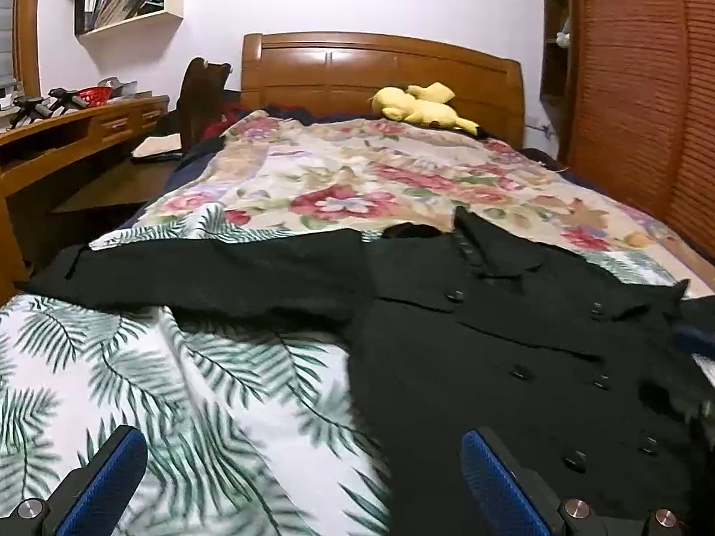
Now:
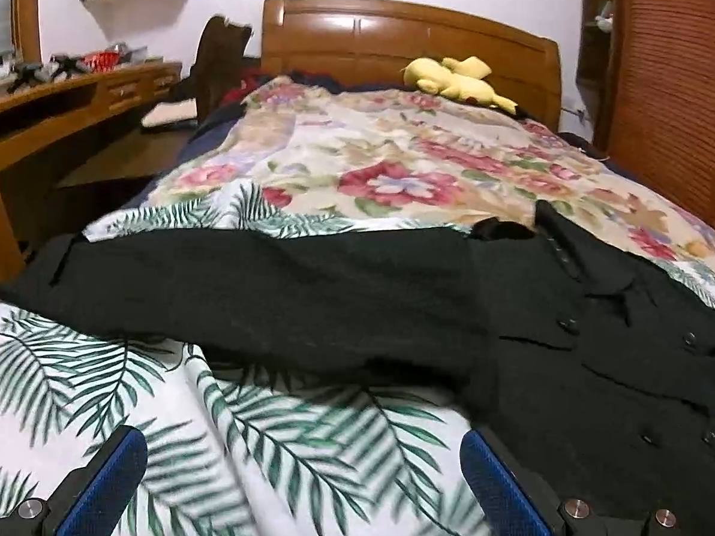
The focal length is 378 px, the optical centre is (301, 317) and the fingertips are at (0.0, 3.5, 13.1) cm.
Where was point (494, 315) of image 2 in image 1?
[382, 287]
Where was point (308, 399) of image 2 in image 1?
[238, 340]
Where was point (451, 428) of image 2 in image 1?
[331, 356]
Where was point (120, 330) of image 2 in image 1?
[118, 304]
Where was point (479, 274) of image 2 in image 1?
[370, 259]
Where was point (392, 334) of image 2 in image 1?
[299, 300]
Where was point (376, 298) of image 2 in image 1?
[287, 275]
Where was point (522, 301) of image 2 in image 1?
[410, 278]
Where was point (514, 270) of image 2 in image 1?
[409, 258]
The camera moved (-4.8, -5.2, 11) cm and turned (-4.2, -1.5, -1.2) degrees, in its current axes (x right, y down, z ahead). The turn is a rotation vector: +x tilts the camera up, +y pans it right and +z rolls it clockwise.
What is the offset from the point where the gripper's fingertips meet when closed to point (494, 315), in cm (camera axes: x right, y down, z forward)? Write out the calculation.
In image 1: (382, 287)
Lens distortion: too large to triangulate
Estimated depth: about 24.0 cm
Right of the camera: about 13.5 cm
Down from the camera: about -0.2 cm
From the fingertips = (right, down, depth) - fingertips = (13.5, -0.2, 24.0) - (0.0, 3.5, 13.1) = (13.5, -3.7, 10.9) cm
If I closed now, would that point be between the fingertips? no
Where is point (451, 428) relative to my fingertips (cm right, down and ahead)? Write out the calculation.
In image 1: (331, 356)
Lens distortion: too large to triangulate
Estimated depth: about 18.5 cm
Right of the camera: about 8.0 cm
Down from the camera: about 6.0 cm
From the fingertips = (right, down, depth) - fingertips = (8.0, 6.0, 18.5) - (0.0, 3.5, 13.1) = (8.0, 2.5, 5.4) cm
If I closed now, would that point be between the fingertips? no
